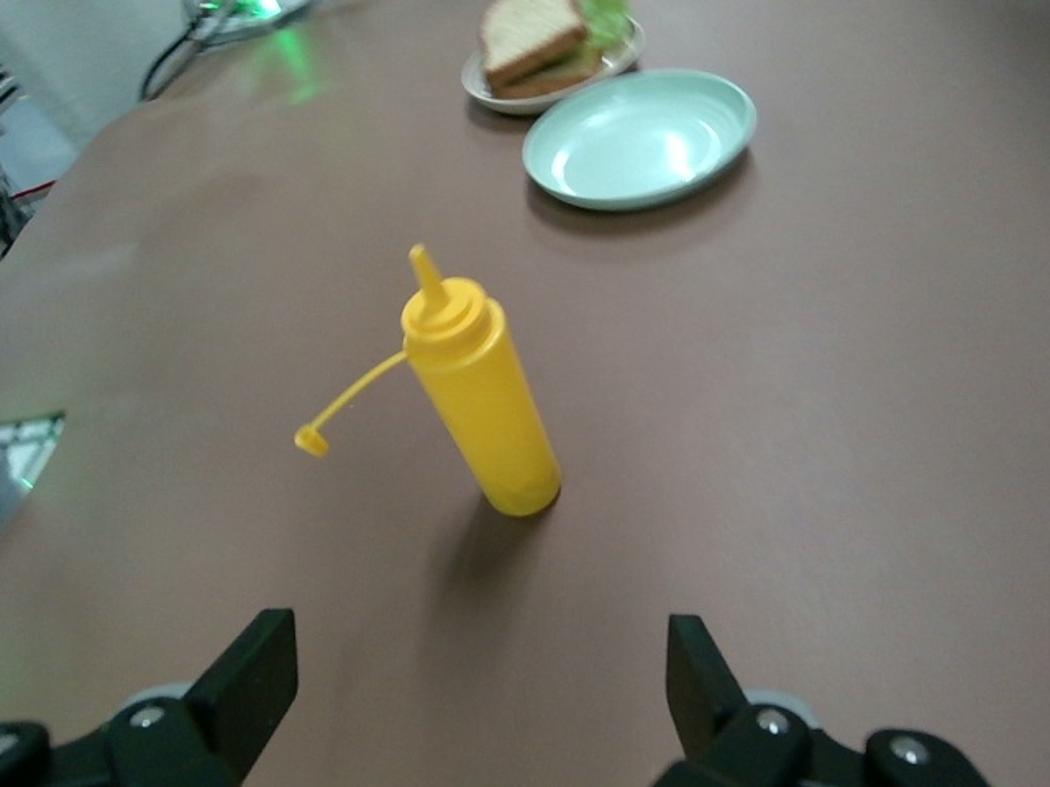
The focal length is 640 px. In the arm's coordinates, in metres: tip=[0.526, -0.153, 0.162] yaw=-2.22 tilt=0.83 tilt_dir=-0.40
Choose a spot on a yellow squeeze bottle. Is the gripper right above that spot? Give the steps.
Yellow squeeze bottle: at (461, 353)
Spot straight below the gripper: (599, 742)
Offset right in the image ≈ -0.022 m
Offset up in the image ≈ 0.121 m
Image right, in the arm's axes = (cos(yaw), sin(yaw)) = (cos(-2.22), sin(-2.22)) = (-0.605, -0.797)
Image up, in the arm's axes = (-sin(yaw), cos(yaw)) = (0.797, -0.605)
Move = offset right × image right + offset up × image up = -0.022 × (-0.605, -0.797) + 0.121 × (0.797, -0.605) = (0.110, -0.056) m
Target = tip + move = (0.526, -0.153) + (0.110, -0.056) = (0.636, -0.209) m
Length of the move = √(0.110² + (-0.056)²) = 0.123 m
Lined up (within 0.02 m)? 0.123 ≥ 0.02, so no
